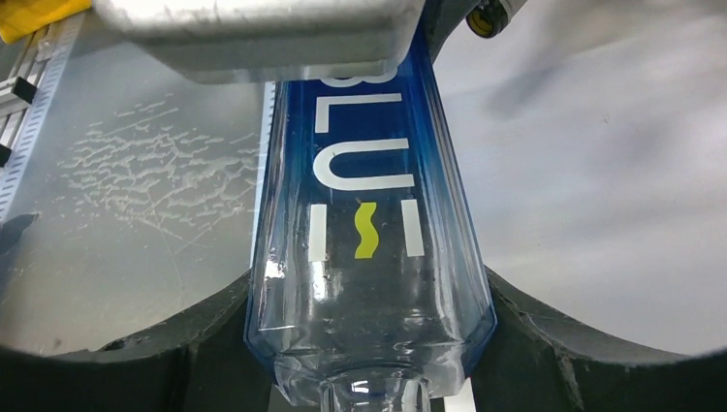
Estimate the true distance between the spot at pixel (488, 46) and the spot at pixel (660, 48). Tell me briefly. Looks like 134 millimetres.
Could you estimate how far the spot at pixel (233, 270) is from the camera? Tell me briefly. Estimated at 356 millimetres.
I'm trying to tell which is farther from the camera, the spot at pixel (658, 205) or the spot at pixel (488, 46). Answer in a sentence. I think the spot at pixel (488, 46).
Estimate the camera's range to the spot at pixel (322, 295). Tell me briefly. Maybe 100 millimetres.
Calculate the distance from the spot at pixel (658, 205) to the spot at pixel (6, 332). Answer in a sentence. They're about 578 millimetres apart.
